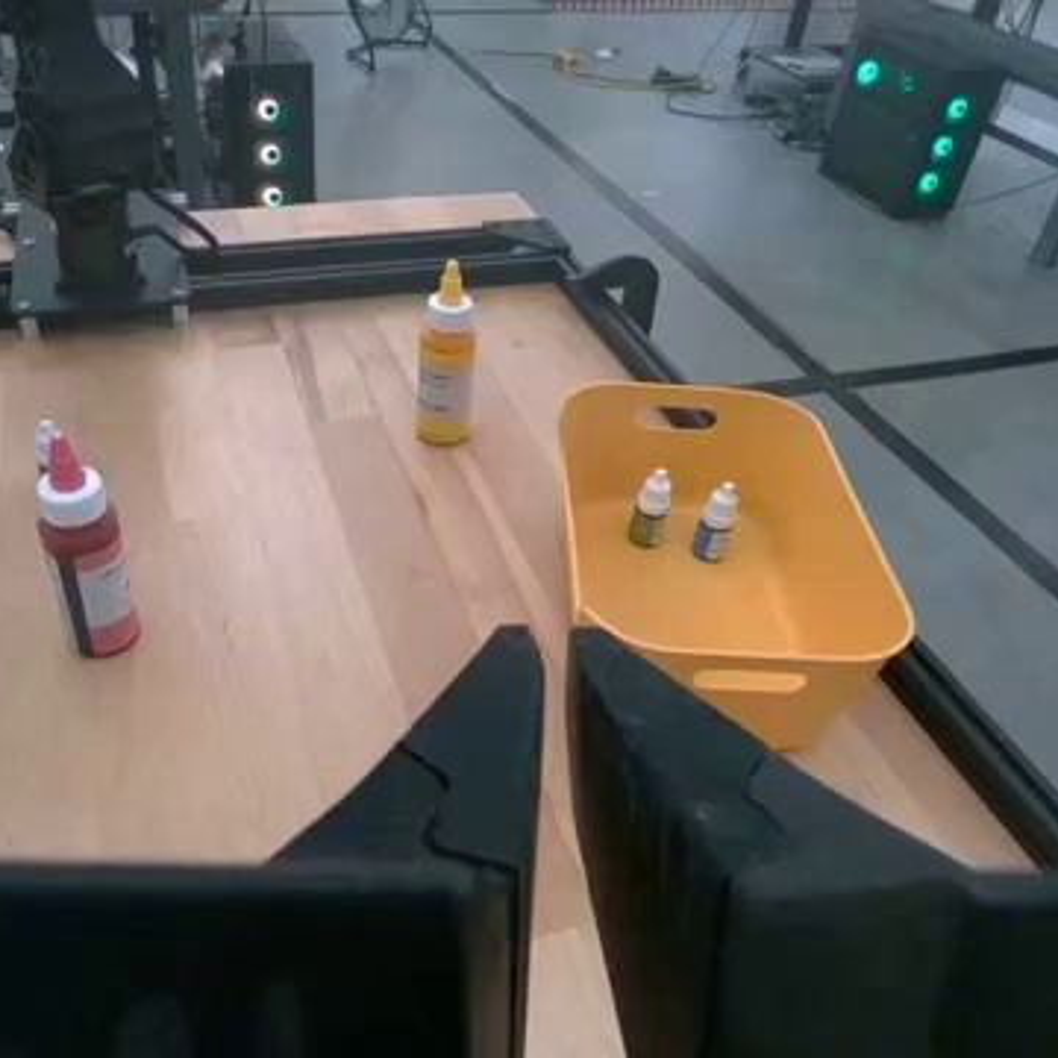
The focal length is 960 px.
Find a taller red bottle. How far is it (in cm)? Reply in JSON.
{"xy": [83, 542], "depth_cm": 42.2}
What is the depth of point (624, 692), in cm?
8.8
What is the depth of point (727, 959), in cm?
6.0
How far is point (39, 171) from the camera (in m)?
0.645
